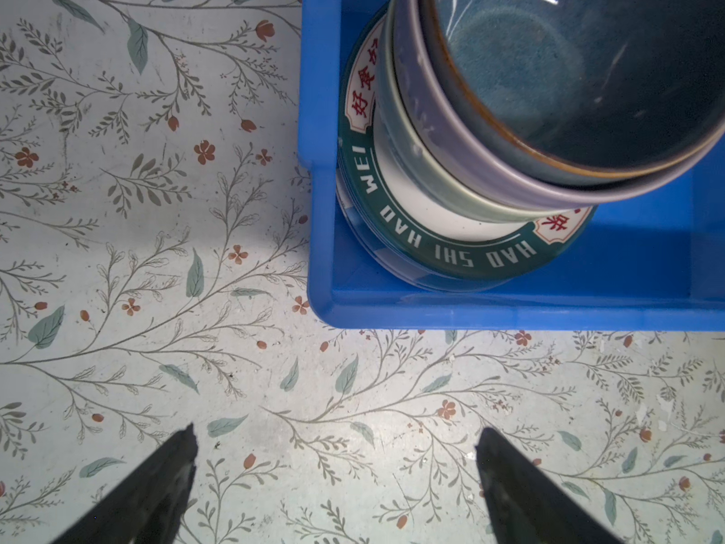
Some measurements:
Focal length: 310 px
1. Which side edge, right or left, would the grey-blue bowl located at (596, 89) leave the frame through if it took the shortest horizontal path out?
right
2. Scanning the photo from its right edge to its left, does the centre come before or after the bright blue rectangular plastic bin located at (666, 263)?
after
